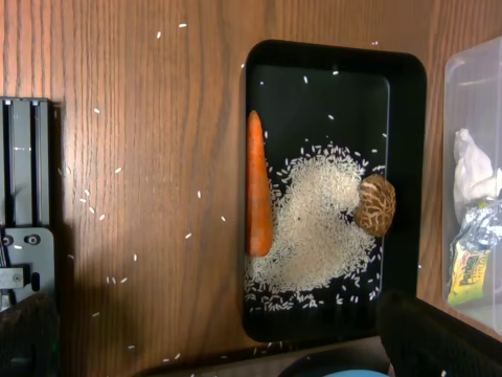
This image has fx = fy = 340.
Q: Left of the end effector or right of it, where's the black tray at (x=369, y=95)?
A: right
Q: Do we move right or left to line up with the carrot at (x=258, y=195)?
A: right
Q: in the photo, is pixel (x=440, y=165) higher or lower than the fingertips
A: higher
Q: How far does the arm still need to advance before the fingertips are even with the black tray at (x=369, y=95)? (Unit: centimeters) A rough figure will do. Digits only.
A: 29
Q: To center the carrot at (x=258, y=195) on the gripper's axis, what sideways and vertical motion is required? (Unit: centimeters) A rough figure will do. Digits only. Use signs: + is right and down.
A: 4, 7
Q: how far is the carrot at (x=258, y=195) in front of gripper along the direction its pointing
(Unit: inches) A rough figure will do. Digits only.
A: 8
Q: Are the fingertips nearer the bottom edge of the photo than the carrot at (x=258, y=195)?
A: yes
